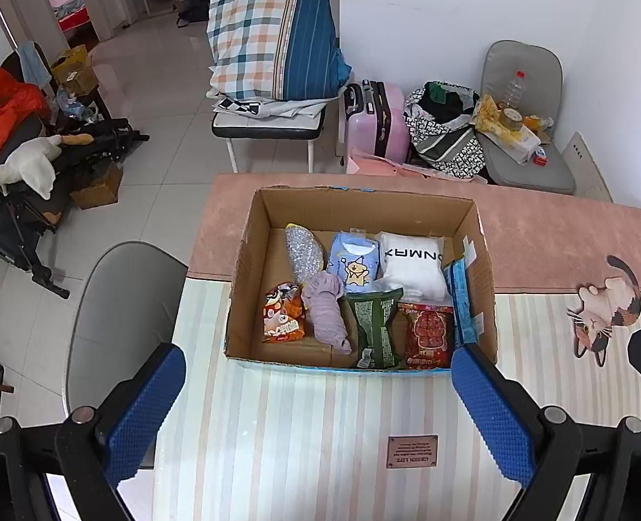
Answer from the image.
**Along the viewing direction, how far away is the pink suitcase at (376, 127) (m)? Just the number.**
1.046

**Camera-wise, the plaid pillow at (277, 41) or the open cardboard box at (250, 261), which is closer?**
open cardboard box

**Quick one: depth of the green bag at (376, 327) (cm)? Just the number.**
41.9

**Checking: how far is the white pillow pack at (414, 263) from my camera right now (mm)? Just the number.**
455

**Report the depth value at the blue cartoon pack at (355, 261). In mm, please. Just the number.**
498

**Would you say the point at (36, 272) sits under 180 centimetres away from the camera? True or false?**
True

